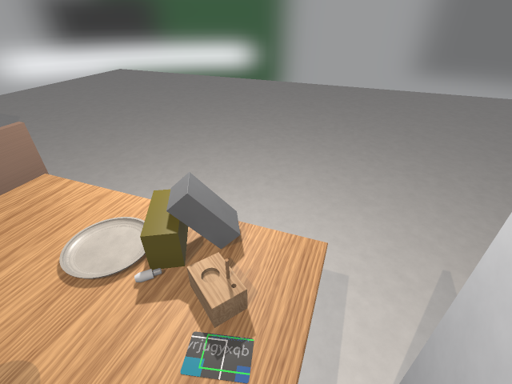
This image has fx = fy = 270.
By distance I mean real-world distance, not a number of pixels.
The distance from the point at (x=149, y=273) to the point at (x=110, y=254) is 11 centimeters.
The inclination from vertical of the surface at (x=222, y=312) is 0 deg.
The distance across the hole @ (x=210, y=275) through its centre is 3 centimeters.
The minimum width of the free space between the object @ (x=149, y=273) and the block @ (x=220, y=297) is 6 centimeters.
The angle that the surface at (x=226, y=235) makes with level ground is 90 deg.
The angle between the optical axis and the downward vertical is 57 deg.
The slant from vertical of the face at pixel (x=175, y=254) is 0 deg.
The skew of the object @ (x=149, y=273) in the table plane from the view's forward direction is 65 deg.
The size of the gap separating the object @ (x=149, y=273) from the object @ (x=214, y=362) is 12 centimeters.
